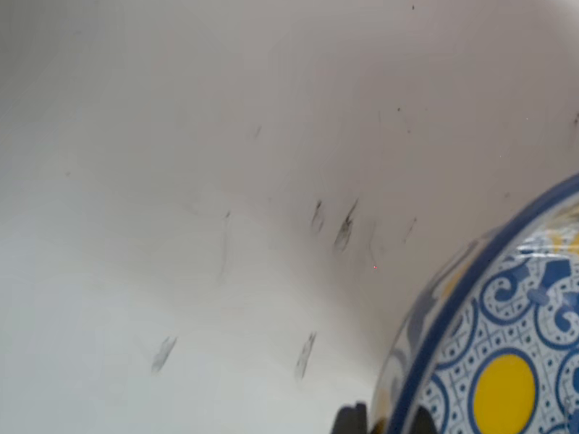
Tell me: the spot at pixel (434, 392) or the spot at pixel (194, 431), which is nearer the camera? spot at pixel (434, 392)
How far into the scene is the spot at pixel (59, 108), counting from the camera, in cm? 15.3
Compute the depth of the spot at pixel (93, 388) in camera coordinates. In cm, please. 15.3
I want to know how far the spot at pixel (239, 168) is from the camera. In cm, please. 15.4
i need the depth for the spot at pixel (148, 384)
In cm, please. 15.4
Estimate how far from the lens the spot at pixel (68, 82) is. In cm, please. 15.3
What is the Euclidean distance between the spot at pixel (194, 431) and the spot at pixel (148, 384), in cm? 1.8
